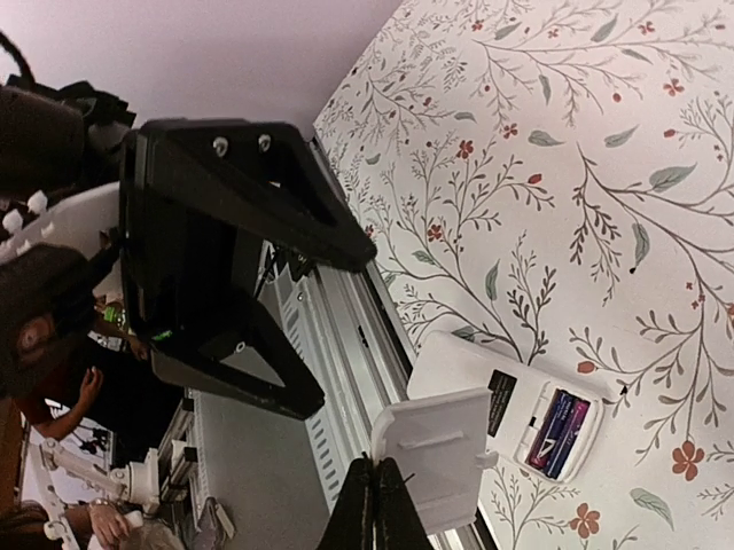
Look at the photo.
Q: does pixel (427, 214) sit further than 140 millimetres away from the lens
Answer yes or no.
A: yes
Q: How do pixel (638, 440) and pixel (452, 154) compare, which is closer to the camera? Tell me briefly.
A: Going with pixel (638, 440).
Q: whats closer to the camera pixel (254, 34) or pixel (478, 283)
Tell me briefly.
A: Going with pixel (478, 283).
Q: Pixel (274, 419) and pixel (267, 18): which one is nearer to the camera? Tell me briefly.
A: Looks like pixel (274, 419).
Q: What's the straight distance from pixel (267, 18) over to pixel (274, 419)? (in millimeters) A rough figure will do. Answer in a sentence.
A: The distance is about 577 millimetres.
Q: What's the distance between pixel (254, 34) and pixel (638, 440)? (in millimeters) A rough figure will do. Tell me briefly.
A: Around 667 millimetres.
